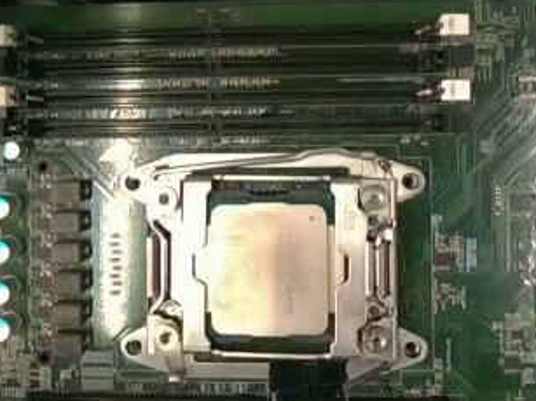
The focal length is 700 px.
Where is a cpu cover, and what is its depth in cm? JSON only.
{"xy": [166, 274], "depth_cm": 23.2}
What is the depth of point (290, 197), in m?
0.230
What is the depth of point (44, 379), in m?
0.238
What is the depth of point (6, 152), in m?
0.234
